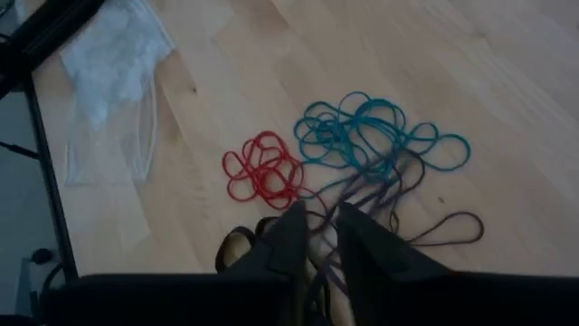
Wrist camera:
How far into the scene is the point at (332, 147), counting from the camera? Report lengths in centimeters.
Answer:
Approx. 27.7 cm.
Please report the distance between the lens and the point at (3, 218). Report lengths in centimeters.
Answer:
Approx. 132.5 cm.
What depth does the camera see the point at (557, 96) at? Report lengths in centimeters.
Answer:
Approx. 22.7 cm.
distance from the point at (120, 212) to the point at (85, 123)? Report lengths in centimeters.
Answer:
Approx. 15.0 cm.
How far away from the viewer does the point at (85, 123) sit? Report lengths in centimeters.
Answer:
Approx. 40.3 cm.
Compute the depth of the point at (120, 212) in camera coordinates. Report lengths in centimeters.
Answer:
Approx. 35.0 cm.
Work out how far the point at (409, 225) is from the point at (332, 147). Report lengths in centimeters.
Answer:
Approx. 9.6 cm.
